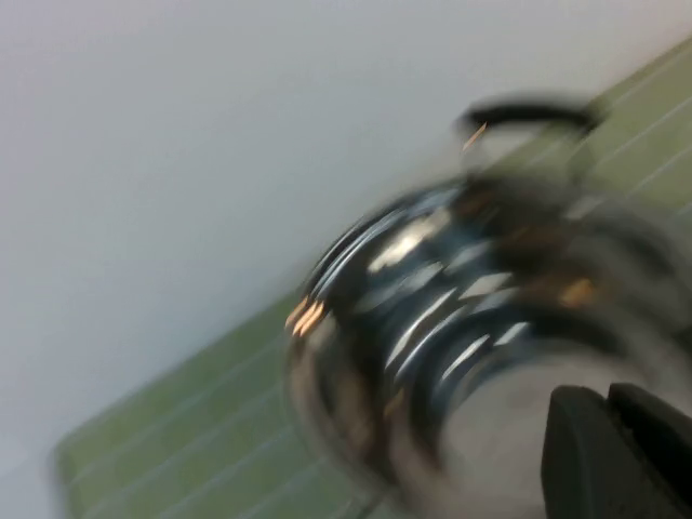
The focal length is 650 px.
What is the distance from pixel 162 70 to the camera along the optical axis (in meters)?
0.42

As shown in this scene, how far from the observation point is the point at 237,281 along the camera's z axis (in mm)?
582

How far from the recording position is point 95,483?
0.58m

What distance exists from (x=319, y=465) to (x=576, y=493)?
43.9 cm

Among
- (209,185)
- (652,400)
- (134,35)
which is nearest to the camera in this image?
(652,400)

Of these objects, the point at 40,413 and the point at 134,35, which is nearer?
the point at 134,35

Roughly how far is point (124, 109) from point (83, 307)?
18.6 centimetres

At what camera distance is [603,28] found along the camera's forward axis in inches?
21.69

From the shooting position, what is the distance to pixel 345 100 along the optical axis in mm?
495

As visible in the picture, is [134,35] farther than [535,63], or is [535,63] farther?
[535,63]

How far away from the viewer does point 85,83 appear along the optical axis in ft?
1.34

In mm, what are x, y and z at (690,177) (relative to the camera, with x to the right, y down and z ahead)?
(292, -76, 552)

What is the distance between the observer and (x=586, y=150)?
60.0 cm

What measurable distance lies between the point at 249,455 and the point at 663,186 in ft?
1.36

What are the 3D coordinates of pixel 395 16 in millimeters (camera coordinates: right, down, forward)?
(38, -179, 466)

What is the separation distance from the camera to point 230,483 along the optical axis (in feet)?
1.74

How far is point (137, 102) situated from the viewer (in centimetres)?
43.2

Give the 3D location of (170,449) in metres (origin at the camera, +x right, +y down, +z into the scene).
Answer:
(-0.150, 0.158, 0.574)

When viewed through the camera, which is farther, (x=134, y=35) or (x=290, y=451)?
(x=290, y=451)

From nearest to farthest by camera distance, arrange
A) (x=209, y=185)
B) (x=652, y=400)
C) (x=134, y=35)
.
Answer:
(x=652, y=400), (x=134, y=35), (x=209, y=185)

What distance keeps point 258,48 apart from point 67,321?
0.28 meters

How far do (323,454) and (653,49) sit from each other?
47.3 centimetres

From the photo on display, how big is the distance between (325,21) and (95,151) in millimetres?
181
